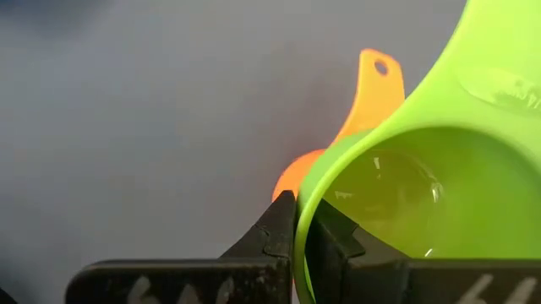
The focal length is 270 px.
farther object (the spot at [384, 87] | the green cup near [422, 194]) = spot at [384, 87]
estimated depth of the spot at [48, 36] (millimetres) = 151
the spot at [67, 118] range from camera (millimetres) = 156
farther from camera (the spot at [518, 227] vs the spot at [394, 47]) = spot at [394, 47]
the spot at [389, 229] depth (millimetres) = 121
